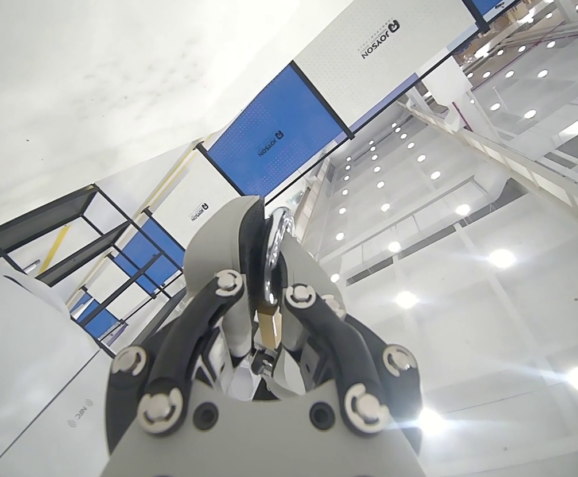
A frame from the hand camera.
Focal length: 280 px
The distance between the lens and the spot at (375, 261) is 1040.9 cm.
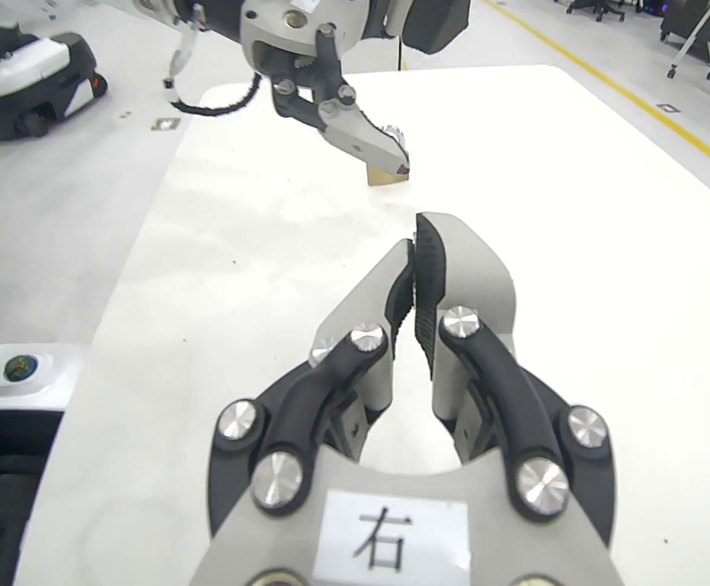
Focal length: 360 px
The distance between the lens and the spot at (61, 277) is 122.9 cm.
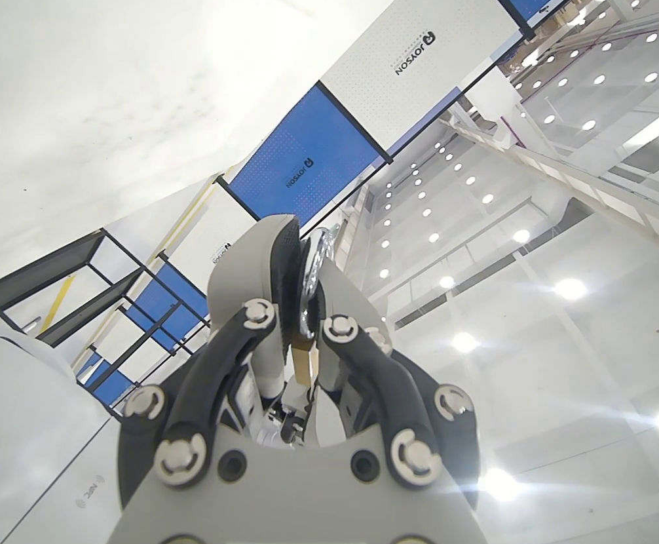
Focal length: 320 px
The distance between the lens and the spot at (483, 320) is 933.4 cm.
